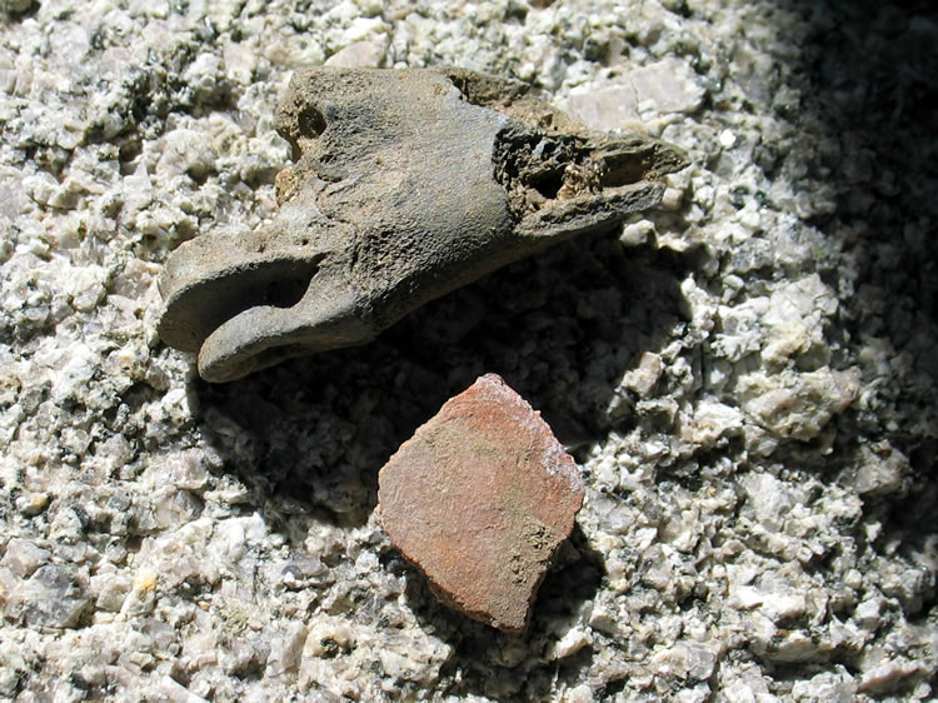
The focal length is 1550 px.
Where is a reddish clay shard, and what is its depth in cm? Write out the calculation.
Position in the image: (483, 502)
Endpoints: (478, 379), (485, 622)
Span in the image = √((485 − 478)² + (622 − 379)²) = 243 px
Physical span ≈ 2.8 cm
Distance = focal length × physical span ÷ span in the image = 1550 × 2.8 ÷ 243 = 17.9 cm
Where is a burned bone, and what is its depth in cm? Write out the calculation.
Position in the image: (395, 210)
Endpoints: (163, 308), (662, 143)
Span in the image = √((662 − 163)² + (308 − 143)²) = 526 px
Physical span ≈ 6.1 cm
Distance = focal length × physical span ÷ span in the image = 1550 × 6.1 ÷ 526 = 18.0 cm
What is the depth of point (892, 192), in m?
0.212
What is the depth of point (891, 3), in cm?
22.6
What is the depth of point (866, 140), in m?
0.215
